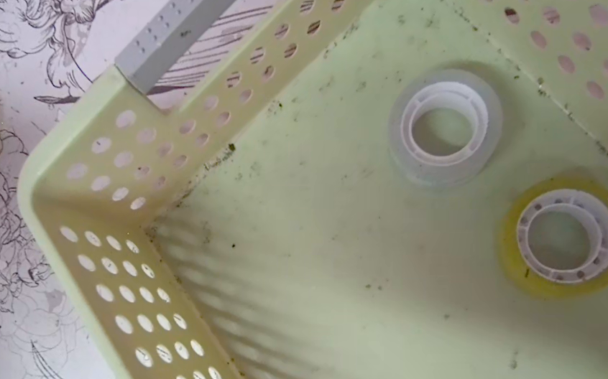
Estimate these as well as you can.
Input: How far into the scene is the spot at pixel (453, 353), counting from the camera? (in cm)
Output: I'd estimate 21.8 centimetres.
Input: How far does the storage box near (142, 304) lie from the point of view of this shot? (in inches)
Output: It's roughly 8.0 inches from the lens.
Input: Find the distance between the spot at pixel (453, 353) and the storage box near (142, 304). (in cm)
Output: I get 14.0 centimetres.
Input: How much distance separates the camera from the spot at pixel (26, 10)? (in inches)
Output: Depth: 12.5 inches.
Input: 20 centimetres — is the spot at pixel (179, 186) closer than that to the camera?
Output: No.
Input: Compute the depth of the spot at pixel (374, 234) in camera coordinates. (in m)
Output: Somewhere near 0.237 metres.
